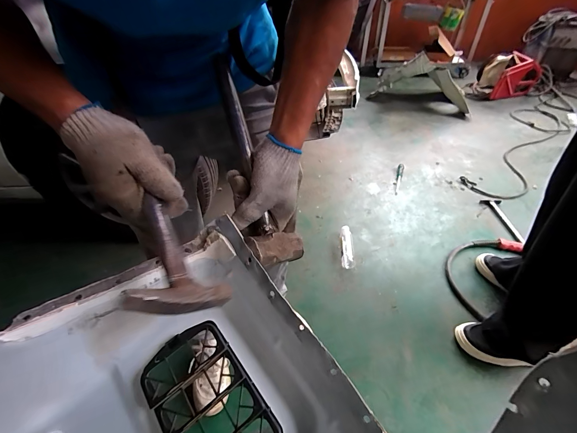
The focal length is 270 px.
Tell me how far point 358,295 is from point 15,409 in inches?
36.08

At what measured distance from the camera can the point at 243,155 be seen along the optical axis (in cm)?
37.8

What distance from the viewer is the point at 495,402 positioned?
0.753 meters

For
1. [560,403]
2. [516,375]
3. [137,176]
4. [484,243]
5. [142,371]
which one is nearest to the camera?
[560,403]

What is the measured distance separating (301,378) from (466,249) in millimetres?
1131

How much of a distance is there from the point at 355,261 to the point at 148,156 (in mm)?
934

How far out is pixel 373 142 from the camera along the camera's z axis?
6.359 feet

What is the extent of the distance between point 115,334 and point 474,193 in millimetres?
1645

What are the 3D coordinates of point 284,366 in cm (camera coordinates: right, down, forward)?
(-0.4, 16.0, 29.3)

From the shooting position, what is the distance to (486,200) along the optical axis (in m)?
1.386

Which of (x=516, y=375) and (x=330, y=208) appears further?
(x=330, y=208)

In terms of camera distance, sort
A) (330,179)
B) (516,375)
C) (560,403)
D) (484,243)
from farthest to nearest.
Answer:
1. (330,179)
2. (484,243)
3. (516,375)
4. (560,403)

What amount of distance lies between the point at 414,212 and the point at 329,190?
43.0 cm

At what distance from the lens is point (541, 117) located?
7.000 feet

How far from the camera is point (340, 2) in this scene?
1.096 feet

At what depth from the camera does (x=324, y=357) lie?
0.273 m

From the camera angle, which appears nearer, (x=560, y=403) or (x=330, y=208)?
(x=560, y=403)

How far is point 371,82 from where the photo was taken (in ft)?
8.429

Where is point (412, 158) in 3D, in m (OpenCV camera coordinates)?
(0.800, -0.377, 1.772)

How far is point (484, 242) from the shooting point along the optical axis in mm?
1167

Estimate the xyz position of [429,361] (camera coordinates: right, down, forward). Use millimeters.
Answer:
(428, 439, 834)

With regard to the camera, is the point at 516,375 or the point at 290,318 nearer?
the point at 290,318

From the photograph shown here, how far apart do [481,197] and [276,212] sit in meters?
1.457
